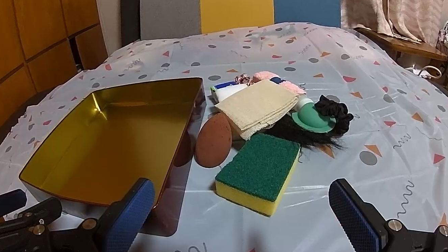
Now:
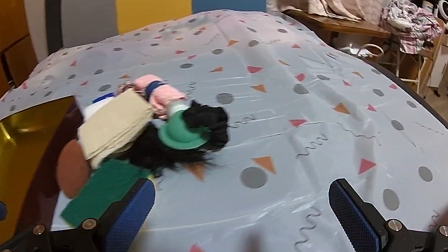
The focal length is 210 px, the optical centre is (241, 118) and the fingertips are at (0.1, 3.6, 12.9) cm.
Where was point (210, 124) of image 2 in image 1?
[340, 114]
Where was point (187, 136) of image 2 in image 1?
[320, 123]
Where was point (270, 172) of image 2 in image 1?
[378, 155]
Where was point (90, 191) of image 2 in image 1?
[249, 157]
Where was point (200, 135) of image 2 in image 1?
[328, 123]
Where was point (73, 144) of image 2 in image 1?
[220, 117]
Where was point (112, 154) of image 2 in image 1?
[262, 128]
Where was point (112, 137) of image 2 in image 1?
[264, 114]
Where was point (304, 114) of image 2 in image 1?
[393, 118]
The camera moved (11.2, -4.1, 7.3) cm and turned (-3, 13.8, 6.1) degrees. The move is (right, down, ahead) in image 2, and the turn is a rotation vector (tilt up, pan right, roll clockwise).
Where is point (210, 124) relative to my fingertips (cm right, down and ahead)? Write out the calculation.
In image 1: (340, 114)
Lens distortion: too large to triangulate
Depth ≈ 25.2 cm
Right of the camera = (x - centre x) · depth / focal length = (210 - 241) · 25.2 / 210 = -3.7 cm
Down from the camera = (y - centre y) · depth / focal length = (124 - 118) · 25.2 / 210 = 0.7 cm
From the fingertips = (right, down, depth) - fingertips = (-3.7, 0.7, 25.2) - (0.1, 3.6, 12.9) = (-3.8, -2.9, 12.3) cm
Would the fingertips close on that exact spot? no
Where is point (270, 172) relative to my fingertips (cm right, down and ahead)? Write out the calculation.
In image 1: (378, 155)
Lens distortion: too large to triangulate
Depth ≈ 24.4 cm
Right of the camera ≈ 3.4 cm
Down from the camera ≈ 6.5 cm
From the fingertips = (right, down, depth) - fingertips = (3.4, 6.5, 24.4) - (0.1, 3.6, 12.9) = (3.3, 2.9, 11.5) cm
Would the fingertips close on that exact spot? no
